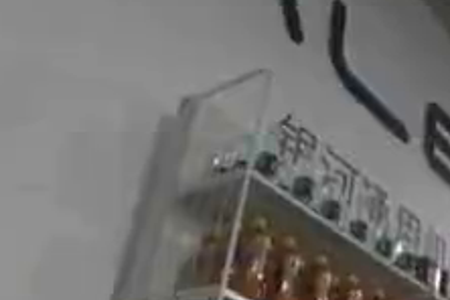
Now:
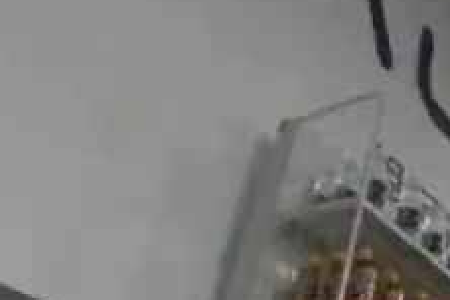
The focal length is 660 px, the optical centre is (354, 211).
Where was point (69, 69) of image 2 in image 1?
out of view
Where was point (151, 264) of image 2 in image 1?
[49, 242]
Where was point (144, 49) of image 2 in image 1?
[32, 32]
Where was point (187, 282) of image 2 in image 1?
[89, 258]
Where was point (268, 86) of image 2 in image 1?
[168, 63]
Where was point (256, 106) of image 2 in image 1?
[156, 83]
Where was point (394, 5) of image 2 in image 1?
out of view
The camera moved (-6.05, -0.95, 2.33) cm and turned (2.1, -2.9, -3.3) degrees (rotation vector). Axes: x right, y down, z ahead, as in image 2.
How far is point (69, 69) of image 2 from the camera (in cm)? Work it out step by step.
In image 1: out of view, so can't triangulate
Depth: about 49.2 cm
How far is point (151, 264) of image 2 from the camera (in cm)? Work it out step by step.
In image 1: (49, 242)
Lens distortion: small
Corrected for the turn = (49, 242) rotated by (-2.1, 2.9, 3.3) degrees = (86, 249)
Shift in x = 86 - 151 = -65 px
Pixels from centre = 86 - 354 = -268 px
Depth = (focal length * move right - pixels from centre * move ahead) / shift = (660 * (-6.05) - (-268) * 2.33) / (-65) = (-3993 - (-624.44)) / (-65) = -3368.56 / (-65) = 51.8 cm
